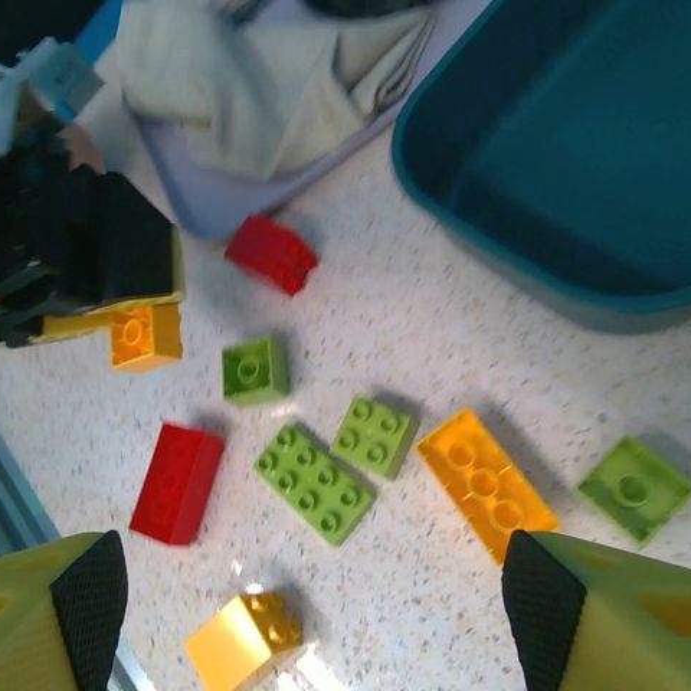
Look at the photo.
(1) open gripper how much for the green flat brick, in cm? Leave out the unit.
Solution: 3.3
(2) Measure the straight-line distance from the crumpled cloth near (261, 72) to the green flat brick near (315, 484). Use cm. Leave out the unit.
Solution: 27.9
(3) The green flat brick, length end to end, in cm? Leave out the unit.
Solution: 6.3
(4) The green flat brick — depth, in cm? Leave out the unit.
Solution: 29.0
